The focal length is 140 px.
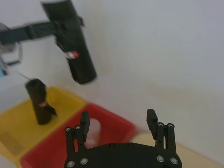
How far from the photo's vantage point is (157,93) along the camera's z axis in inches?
13.04

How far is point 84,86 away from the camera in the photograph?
0.47 metres

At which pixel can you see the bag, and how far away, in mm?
[72, 49], 244 mm

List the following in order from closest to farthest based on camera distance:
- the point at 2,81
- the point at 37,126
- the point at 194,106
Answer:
the point at 194,106, the point at 37,126, the point at 2,81

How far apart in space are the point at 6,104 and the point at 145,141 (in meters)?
0.52

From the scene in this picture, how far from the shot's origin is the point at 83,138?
0.450 feet

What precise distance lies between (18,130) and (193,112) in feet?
1.65

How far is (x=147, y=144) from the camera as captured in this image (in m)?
0.39

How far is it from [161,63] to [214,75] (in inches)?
3.83

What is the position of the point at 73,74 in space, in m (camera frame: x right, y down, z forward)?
(-0.081, -0.020, 0.281)

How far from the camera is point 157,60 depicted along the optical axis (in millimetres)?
296

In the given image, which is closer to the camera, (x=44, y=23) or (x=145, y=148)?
(x=145, y=148)

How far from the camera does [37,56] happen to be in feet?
1.81

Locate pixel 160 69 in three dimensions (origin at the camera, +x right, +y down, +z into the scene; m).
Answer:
(0.106, -0.033, 0.301)

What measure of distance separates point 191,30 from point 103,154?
24.6 centimetres

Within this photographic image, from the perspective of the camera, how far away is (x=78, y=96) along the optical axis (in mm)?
517

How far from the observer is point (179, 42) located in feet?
0.84

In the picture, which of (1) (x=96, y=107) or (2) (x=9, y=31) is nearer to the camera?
(2) (x=9, y=31)
